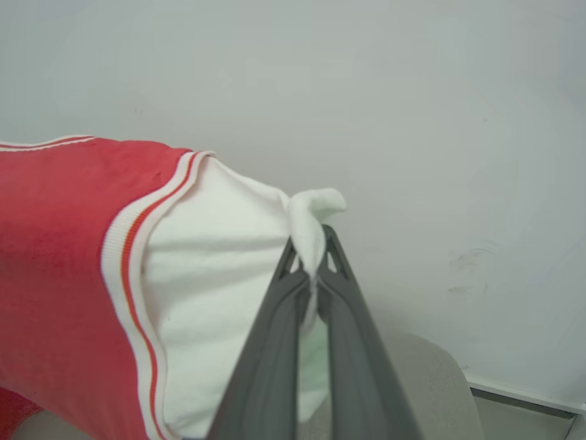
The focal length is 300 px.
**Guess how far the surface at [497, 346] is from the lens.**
72.5 cm.

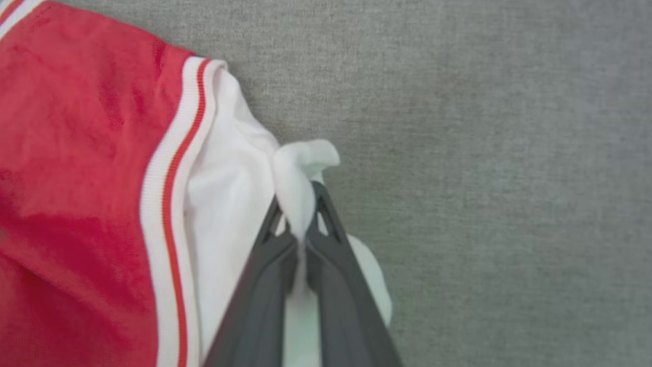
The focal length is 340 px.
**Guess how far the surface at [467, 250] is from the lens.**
13.5 cm.

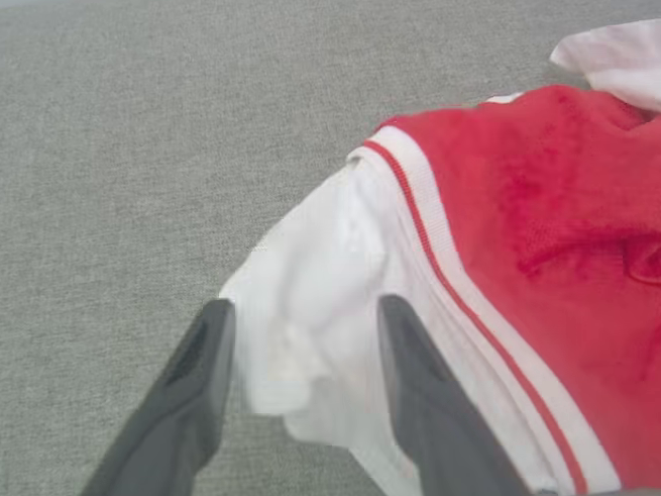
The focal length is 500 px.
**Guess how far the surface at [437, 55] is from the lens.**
26.5 cm.

